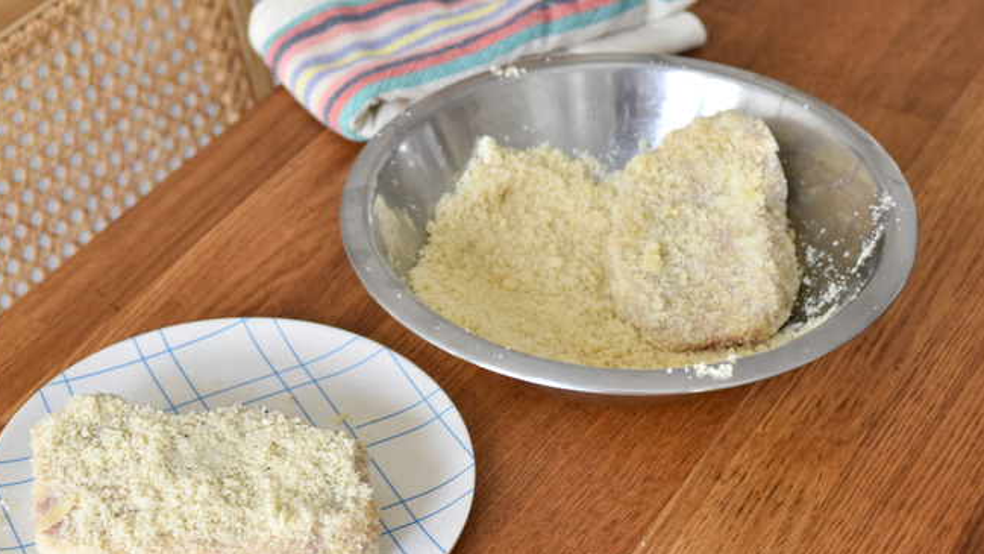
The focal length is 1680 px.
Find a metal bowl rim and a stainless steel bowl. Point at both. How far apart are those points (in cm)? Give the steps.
Metal bowl rim: pixel (626, 378), depth ~ 63.0 cm
Stainless steel bowl: pixel (614, 129), depth ~ 78.9 cm
Offset in the image plane ~ 11.3 cm
Depth offset = 78.9 - 63.0 = 15.9 cm
Straight-line distance = sqrt(offset in the image plane**2 + depth offset**2) = sqrt(11.3**2 + 15.9**2) = 19.5 cm
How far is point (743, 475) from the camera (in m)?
0.663
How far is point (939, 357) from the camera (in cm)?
70.3
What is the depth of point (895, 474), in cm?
66.1
